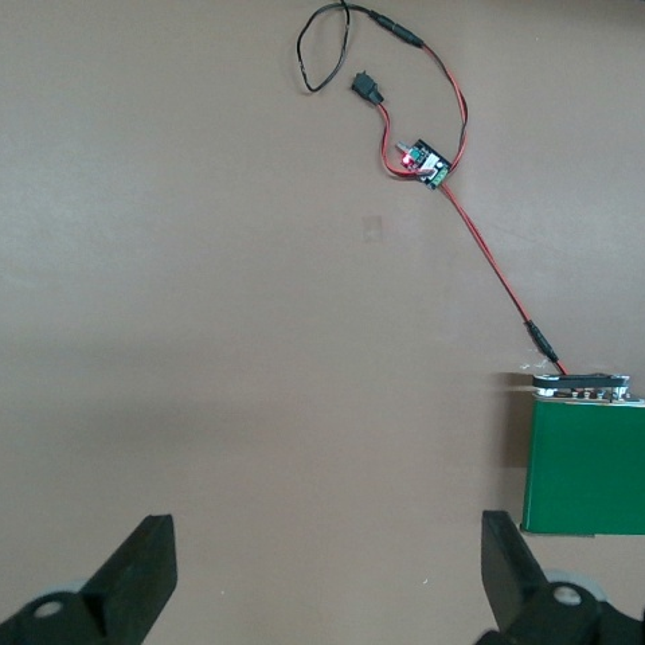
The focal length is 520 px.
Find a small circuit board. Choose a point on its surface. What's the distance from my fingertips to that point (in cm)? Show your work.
Where the fingertips would meet: at (331, 525), depth ≈ 16.4 cm
Small circuit board: at (421, 157), depth ≈ 58.4 cm
Forward = object depth - fingertip depth = 58.4 - 16.4 = 42.0 cm
Right of the fingertips ≈ 7.4 cm
Down from the fingertips ≈ -25.4 cm
Straight-line distance = sqrt(forward^2 + right^2 + down^2) = sqrt(42.0^2 + 7.4^2 + (-25.4)^2) = 49.6 cm
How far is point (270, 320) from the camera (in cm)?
60.1
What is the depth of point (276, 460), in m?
0.62
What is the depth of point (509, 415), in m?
0.63
